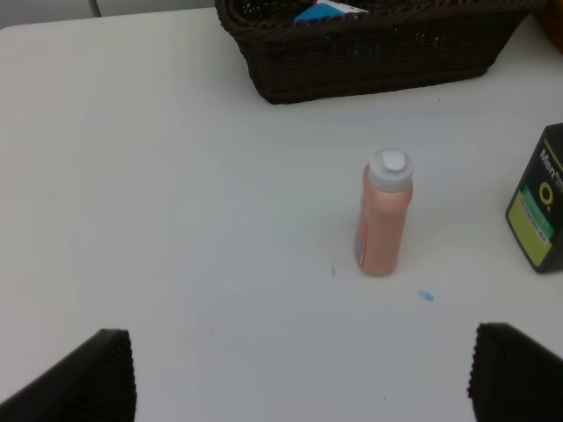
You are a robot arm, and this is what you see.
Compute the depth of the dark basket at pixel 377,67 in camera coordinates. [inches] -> 20.3 inches
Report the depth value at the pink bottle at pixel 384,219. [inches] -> 14.3 inches
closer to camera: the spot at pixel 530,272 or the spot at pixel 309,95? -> the spot at pixel 530,272
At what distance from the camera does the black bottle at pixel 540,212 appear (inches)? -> 15.4 inches
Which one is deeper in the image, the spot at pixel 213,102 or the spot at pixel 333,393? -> the spot at pixel 213,102
